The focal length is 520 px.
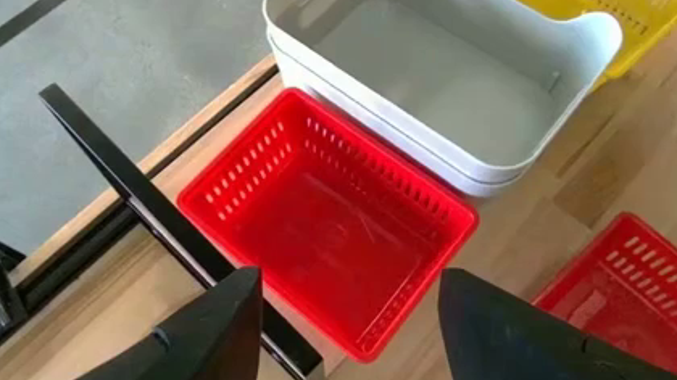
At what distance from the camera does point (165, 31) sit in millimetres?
1588

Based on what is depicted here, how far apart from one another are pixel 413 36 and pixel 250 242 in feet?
0.815

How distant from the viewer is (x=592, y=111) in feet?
1.541

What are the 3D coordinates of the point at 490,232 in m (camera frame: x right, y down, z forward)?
(0.120, 0.034, 0.419)

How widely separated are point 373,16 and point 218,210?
0.252 metres

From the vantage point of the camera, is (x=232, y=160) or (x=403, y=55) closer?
(x=232, y=160)

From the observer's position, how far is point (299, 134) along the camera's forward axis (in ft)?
1.335

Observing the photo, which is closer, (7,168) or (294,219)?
(294,219)

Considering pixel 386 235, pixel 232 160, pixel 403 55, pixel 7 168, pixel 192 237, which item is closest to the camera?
pixel 192 237

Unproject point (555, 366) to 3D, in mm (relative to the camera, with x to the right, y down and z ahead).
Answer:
(28, 23, 67)

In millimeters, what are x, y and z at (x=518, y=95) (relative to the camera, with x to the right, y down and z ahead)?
(158, -83, 469)

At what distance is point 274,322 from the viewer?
0.725 ft

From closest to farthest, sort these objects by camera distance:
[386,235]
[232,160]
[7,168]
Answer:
[232,160] < [386,235] < [7,168]

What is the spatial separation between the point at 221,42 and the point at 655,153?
4.397 ft

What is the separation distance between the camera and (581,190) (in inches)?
17.15

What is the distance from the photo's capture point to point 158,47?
1.563m

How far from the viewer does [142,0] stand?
5.394 feet

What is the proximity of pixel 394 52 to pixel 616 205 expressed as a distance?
0.230 metres

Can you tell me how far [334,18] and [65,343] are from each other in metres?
0.357

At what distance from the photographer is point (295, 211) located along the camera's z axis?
42.1 centimetres

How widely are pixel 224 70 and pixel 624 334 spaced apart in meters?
1.339

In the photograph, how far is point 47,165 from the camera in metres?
1.400

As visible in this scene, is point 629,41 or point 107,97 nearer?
point 629,41
